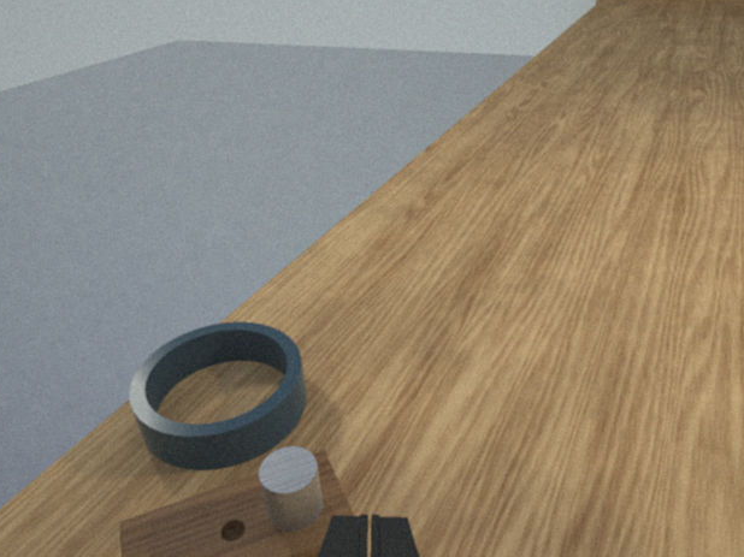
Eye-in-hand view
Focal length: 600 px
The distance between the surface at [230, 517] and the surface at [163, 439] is 4 inches.
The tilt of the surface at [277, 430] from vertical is 0 deg.
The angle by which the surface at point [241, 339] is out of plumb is 0 deg.
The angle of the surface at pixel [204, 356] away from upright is 0 deg.
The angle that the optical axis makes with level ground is 32 deg.
